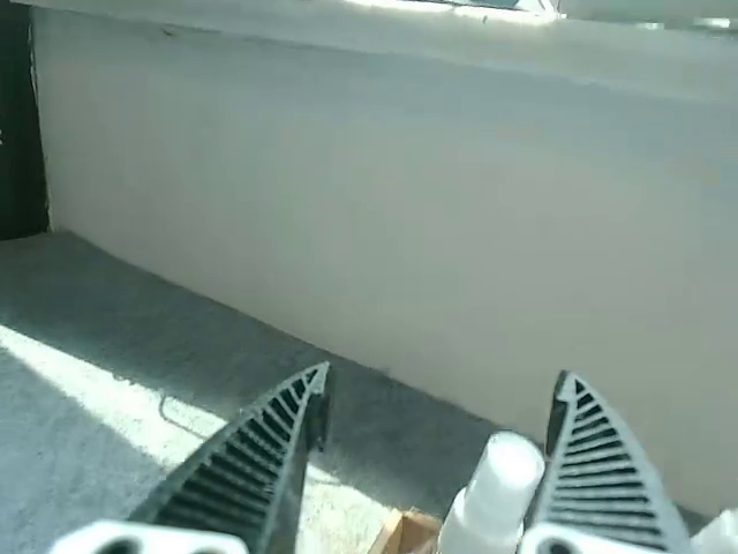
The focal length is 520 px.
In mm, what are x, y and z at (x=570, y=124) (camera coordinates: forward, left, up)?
(313, -113, 92)

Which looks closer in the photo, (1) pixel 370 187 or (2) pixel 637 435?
(2) pixel 637 435

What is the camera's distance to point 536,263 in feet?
1.14

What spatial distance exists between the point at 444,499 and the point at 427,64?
0.28 metres

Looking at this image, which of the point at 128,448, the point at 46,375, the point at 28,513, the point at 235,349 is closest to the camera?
the point at 28,513

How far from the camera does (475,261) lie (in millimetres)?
368

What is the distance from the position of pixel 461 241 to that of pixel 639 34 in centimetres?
16.3

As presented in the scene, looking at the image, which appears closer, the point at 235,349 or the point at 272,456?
the point at 272,456

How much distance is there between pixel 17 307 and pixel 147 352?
0.14 meters

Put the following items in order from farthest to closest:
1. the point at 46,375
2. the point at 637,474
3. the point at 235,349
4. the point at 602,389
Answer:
the point at 235,349, the point at 46,375, the point at 602,389, the point at 637,474

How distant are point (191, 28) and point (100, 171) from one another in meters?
0.20

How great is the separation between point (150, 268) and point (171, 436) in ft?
0.87

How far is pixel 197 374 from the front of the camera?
0.40 meters

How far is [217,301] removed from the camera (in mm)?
511

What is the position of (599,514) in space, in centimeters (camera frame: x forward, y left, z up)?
(7.9, -3.3, -3.6)

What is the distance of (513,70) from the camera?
0.30m

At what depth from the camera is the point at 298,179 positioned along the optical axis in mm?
425

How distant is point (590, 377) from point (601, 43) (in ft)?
0.68

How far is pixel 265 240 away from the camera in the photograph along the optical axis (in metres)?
0.46

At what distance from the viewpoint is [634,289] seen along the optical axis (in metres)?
0.32

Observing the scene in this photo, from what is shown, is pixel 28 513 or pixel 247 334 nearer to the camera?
pixel 28 513

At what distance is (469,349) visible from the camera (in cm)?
38.9

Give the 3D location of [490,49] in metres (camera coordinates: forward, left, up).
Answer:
(0.294, -0.061, 0.129)
